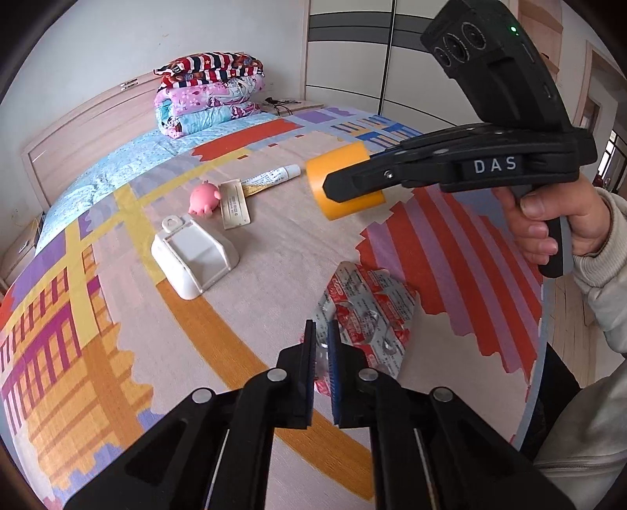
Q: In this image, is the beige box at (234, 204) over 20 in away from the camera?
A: No
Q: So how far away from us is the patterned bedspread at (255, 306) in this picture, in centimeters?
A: 14.9 cm
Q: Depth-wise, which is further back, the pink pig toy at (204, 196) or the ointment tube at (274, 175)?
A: The ointment tube
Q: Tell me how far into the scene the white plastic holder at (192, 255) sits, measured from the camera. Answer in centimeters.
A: 14.4 cm
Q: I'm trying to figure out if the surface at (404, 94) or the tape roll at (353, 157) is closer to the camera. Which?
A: The tape roll at (353, 157)
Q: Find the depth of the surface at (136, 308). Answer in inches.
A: 5.3 in
